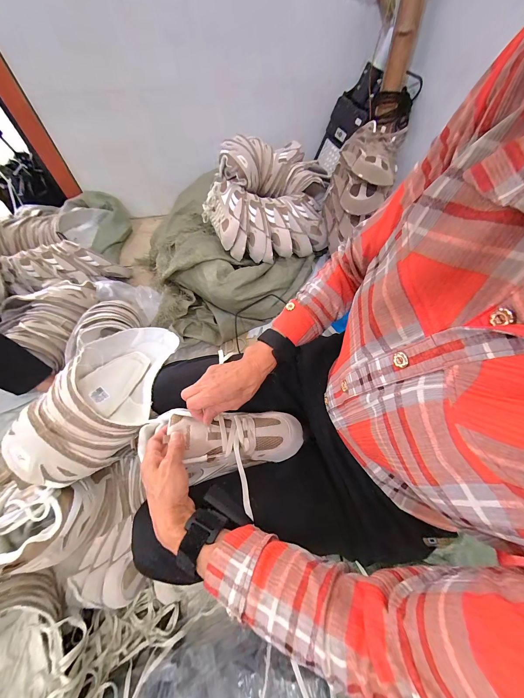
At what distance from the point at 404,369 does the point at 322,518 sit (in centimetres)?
28.7

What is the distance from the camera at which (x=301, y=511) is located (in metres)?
0.373

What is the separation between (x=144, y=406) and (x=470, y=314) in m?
0.441

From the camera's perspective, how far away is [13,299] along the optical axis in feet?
2.496

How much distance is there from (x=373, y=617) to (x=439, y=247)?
0.272m

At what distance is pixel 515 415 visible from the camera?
127 millimetres

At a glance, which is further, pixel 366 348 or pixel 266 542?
pixel 266 542

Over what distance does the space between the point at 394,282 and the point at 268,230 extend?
0.671 m

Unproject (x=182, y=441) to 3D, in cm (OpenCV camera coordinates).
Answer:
(-10.8, 12.5, 33.6)

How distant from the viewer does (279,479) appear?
40.3cm

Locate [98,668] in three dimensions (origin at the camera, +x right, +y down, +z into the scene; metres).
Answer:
(-0.318, 0.623, 0.484)

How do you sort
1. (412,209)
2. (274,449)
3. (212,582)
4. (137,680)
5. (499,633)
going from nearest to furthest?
(499,633) → (412,209) → (212,582) → (274,449) → (137,680)

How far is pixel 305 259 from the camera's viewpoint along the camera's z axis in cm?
86.1

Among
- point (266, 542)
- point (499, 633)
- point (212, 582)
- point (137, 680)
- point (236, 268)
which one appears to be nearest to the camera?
point (499, 633)

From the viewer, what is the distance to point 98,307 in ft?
2.626

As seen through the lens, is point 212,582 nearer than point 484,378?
No

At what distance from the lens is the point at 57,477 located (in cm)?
35.2

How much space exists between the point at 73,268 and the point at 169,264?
1.187 feet

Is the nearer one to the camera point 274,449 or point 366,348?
point 366,348

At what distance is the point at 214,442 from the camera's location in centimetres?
36.2

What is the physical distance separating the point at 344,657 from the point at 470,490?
0.509 feet

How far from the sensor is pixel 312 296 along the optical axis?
14.00 inches

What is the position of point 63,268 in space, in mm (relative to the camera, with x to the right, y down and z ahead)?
(-711, -286, 888)
